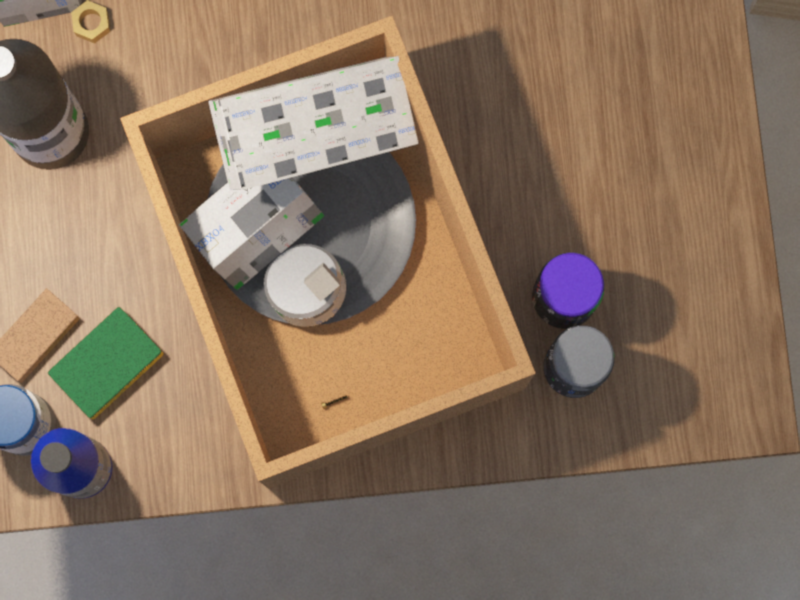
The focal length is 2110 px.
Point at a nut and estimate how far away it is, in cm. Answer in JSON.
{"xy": [86, 11], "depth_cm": 235.1}
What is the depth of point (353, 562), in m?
2.96
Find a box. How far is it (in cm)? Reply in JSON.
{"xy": [35, 335], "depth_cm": 229.1}
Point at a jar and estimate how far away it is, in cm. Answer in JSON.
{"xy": [568, 290], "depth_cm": 222.2}
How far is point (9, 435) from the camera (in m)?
2.17
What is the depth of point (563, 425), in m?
2.30
